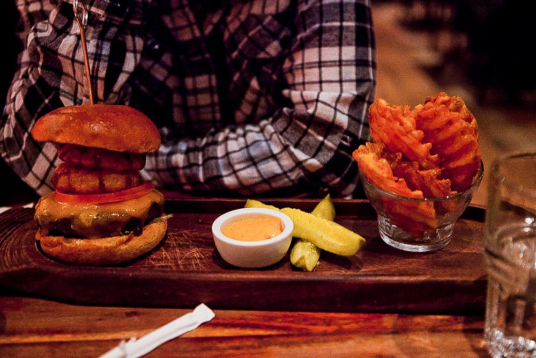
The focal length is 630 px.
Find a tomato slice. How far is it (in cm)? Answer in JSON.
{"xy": [104, 196], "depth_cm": 55.9}
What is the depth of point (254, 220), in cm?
57.9
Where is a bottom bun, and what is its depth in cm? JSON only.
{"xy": [103, 247], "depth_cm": 54.5}
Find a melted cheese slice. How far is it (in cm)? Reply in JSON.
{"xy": [95, 214], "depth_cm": 54.9}
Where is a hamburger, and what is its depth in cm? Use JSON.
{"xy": [98, 186], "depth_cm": 55.8}
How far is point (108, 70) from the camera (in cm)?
71.4
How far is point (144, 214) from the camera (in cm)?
57.1
